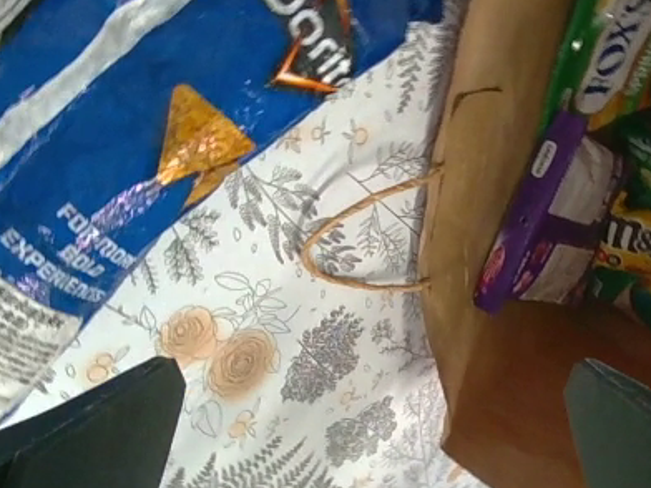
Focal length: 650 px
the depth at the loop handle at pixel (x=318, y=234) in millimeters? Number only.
322
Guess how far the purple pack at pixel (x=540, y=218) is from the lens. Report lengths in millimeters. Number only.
407
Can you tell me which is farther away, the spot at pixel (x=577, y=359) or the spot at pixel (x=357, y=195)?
spot at pixel (x=577, y=359)
